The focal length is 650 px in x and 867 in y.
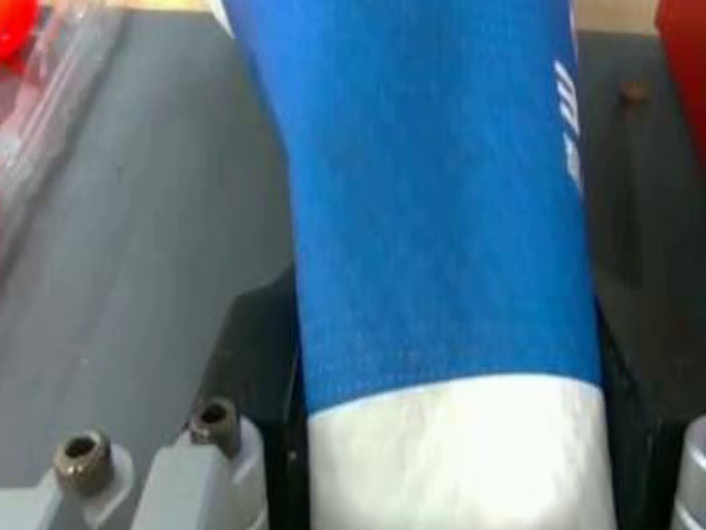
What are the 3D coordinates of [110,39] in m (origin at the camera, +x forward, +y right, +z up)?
(0.223, -0.082, 0.057)

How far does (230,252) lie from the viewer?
176 mm

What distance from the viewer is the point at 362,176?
0.090 meters

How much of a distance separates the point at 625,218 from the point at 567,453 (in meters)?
0.104

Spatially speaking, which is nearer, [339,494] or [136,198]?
[339,494]

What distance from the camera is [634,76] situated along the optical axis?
0.652ft

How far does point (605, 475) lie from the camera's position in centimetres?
8.9

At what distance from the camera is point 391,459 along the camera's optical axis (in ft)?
0.271

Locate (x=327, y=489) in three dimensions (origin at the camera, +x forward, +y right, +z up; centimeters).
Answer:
(8.7, -0.3, -2.3)

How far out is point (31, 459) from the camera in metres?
0.152

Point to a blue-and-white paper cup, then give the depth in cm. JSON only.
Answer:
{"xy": [427, 132], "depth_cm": 8.9}

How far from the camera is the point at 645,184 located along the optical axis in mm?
178

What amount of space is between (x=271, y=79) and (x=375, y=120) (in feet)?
0.079

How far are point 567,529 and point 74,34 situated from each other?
0.667 feet

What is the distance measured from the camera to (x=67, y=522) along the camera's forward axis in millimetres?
76

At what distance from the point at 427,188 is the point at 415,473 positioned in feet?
0.092

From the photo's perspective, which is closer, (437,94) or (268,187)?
(437,94)
